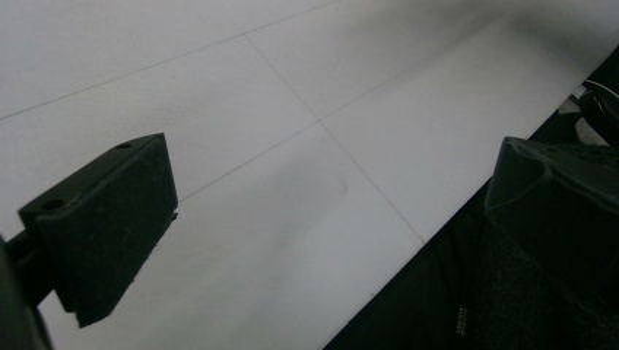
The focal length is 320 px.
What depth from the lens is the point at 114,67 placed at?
0.201 metres

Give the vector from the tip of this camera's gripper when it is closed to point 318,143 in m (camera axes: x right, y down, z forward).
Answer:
(0.002, -0.017, 0.106)

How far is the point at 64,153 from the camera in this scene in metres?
0.170

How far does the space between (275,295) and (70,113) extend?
0.156 metres

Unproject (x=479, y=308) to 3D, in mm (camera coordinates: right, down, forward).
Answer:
(123, 97, 228)

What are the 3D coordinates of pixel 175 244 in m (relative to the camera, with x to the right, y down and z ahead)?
(-0.070, 0.036, 0.165)

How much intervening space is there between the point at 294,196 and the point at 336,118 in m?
0.069

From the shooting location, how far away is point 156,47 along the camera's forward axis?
21.6cm

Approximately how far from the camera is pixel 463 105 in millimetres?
266

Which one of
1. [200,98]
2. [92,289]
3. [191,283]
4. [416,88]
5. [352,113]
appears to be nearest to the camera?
[92,289]

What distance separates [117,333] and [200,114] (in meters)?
0.127

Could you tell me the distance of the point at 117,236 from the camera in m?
0.066

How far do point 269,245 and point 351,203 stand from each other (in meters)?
0.058

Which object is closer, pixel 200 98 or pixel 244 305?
pixel 244 305

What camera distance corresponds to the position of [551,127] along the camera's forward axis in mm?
291

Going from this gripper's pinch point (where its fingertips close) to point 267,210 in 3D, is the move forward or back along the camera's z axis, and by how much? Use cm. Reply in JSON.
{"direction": "forward", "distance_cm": 7.7}

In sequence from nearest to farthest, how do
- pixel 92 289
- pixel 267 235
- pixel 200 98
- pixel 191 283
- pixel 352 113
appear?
pixel 92 289, pixel 191 283, pixel 267 235, pixel 200 98, pixel 352 113

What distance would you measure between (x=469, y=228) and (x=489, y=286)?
0.143 feet

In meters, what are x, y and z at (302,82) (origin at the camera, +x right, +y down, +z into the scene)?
(-0.005, -0.069, 0.234)

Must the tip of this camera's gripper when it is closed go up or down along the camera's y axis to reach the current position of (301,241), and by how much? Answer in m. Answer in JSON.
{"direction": "down", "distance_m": 0.043}

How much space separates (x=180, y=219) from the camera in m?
0.170

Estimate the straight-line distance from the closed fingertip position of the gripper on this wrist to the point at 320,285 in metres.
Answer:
0.092

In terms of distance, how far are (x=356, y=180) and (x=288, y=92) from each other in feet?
0.262

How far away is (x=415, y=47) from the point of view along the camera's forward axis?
0.284 meters

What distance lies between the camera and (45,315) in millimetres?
137

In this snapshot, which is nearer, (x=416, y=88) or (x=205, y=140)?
(x=205, y=140)
